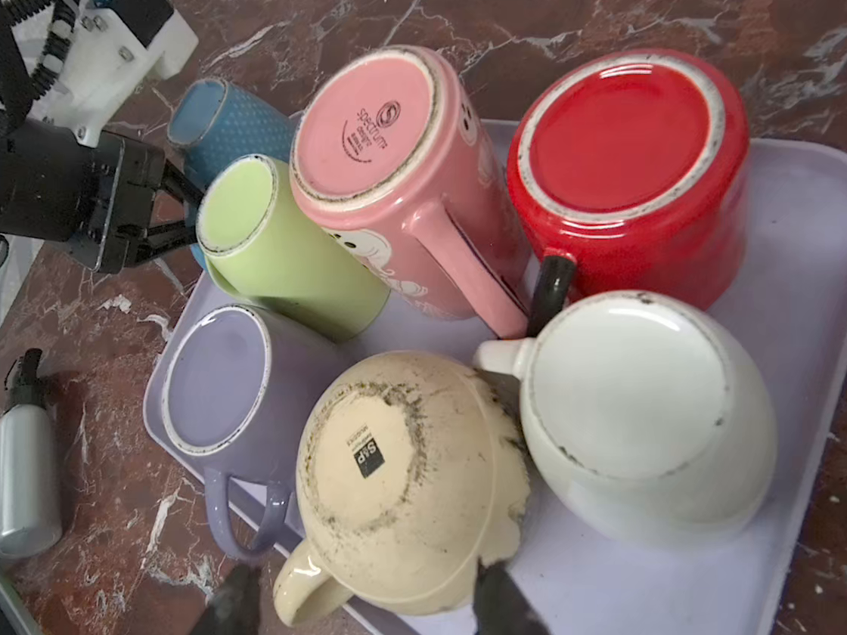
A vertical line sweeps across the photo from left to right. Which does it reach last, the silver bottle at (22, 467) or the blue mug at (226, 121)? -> the blue mug
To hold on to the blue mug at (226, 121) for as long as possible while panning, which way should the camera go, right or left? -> left
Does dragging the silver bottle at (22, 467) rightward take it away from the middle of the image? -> no
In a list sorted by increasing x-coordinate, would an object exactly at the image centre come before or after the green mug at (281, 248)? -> after
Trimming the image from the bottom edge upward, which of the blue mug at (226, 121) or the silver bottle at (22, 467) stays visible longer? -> the blue mug
